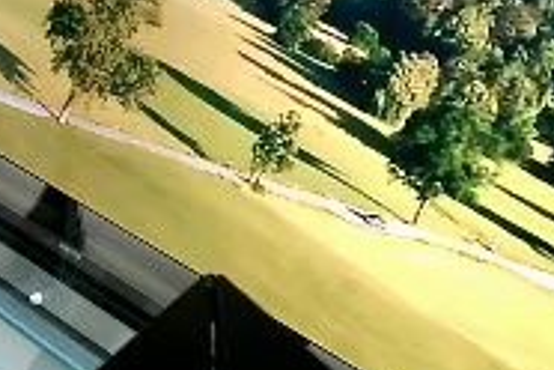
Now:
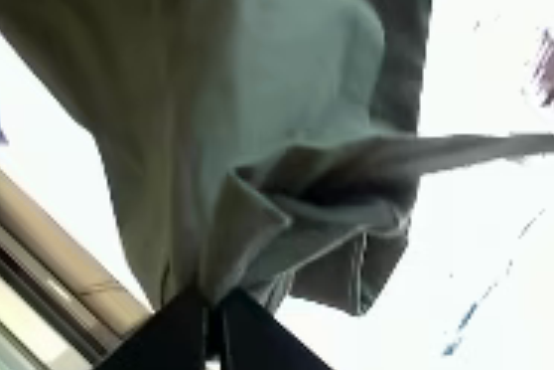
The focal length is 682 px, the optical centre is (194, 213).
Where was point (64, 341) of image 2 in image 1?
[77, 293]
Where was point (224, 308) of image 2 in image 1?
on the gripper
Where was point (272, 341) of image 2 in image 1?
on the gripper
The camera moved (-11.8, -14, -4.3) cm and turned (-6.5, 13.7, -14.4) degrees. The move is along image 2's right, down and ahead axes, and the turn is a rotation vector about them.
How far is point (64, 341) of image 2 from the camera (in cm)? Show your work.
Same point in image 1: (77, 293)
Lens distortion: small
Corrected for the turn = (77, 293) rotated by (6.5, -13.7, 14.4) degrees = (-107, 164)
Parallax in y = 164 - 341 = -177 px
Pixels from centre = 164 - 213 = -49 px
Depth = (focal length * move down - pixels from centre * move ahead) / parallax = (682 * (-14) - (-49) * (-4.3)) / (-177) = (-9548 - 210.7) / (-177) = -9758.7 / (-177) = 55.1 cm
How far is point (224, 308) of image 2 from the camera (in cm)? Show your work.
Same point in image 1: it moves with the camera, so can't triangulate
Depth by eye ~ 14.4 cm
